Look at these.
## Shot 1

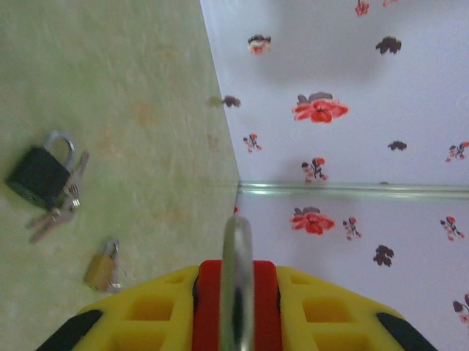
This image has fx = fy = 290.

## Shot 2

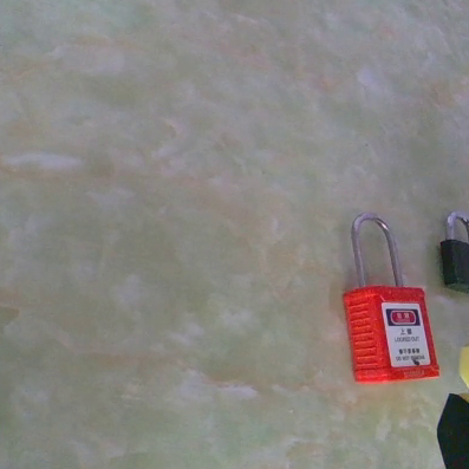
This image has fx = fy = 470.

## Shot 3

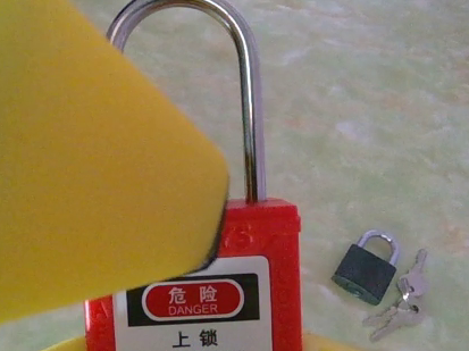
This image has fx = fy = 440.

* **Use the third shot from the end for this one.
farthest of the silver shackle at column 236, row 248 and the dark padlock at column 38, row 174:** the dark padlock
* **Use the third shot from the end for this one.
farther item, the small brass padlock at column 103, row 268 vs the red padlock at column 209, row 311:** the small brass padlock
